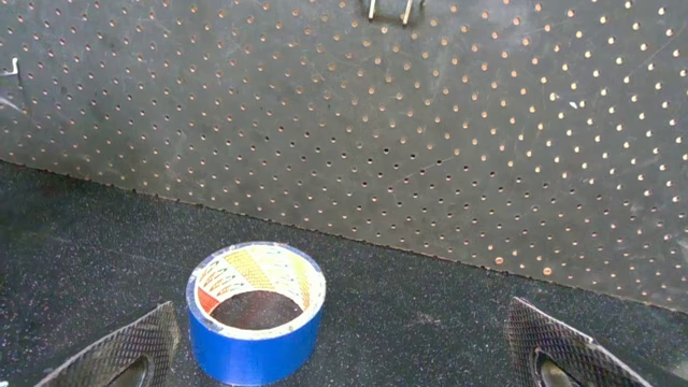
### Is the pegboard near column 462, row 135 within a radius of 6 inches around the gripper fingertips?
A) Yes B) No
B

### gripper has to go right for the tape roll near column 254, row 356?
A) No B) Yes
A

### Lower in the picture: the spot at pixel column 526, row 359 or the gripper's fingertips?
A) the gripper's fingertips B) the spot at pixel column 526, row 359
B

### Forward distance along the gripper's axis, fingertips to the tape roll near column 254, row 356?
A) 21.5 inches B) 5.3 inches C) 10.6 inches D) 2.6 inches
D

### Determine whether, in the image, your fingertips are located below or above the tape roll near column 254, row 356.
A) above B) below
A

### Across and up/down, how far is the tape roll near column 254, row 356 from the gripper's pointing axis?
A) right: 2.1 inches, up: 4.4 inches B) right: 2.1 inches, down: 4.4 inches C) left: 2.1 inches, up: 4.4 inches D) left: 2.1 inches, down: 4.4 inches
D

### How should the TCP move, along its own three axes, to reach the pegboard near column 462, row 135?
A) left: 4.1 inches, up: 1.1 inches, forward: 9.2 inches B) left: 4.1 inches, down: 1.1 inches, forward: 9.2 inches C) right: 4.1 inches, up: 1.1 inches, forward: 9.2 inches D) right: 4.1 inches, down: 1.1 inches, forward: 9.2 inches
D

